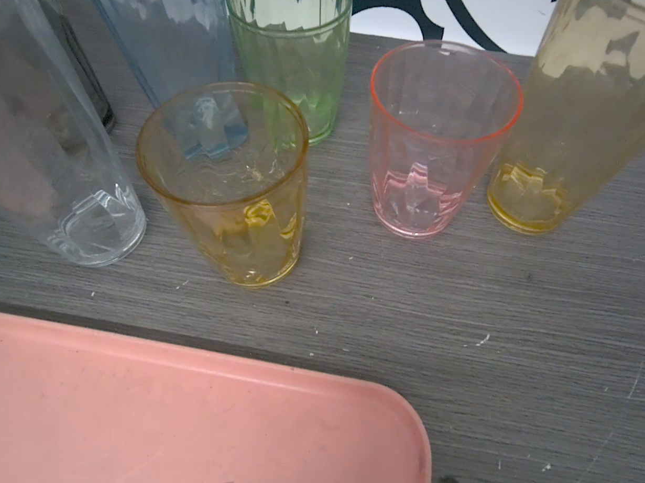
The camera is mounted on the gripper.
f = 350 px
Which vertical edge of the picture, right or left, is nearest to the pink tray at <55, 446>?
left
Pushing it toward the image centre, which direction does the pink tray at <55, 446> go: right or left?
right
